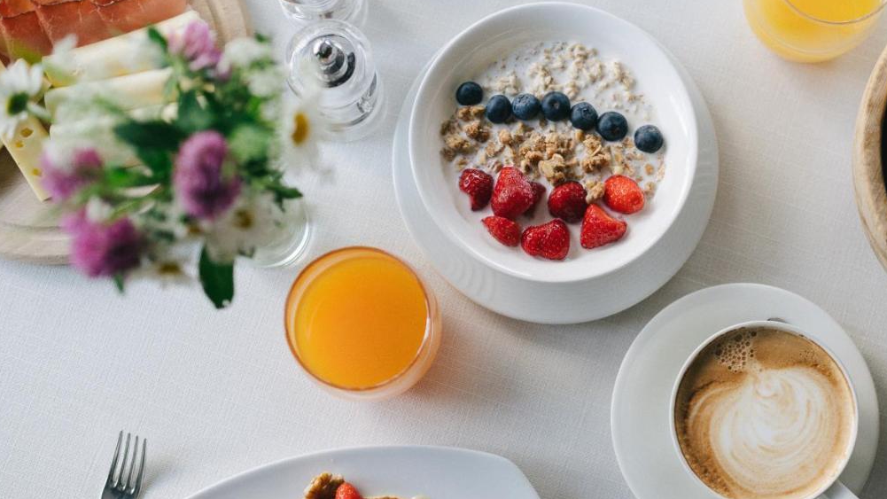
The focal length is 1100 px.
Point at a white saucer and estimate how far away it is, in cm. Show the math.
Position in the image: (563, 294)
Edges: (420, 249), (701, 233)
Span in the image = √((701 - 420)² + (249 - 233)²) = 281 px
True span ≈ 15.9 cm
Distance from the camera = focal length · true span / span in the image = 1100 · 15.9 / 281 = 62.2 cm
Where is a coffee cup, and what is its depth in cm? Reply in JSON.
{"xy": [767, 420], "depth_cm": 58.4}
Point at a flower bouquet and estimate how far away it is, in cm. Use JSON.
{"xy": [169, 158], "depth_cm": 44.6}
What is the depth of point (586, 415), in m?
0.634
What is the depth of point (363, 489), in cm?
61.8
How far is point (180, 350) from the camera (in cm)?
64.6
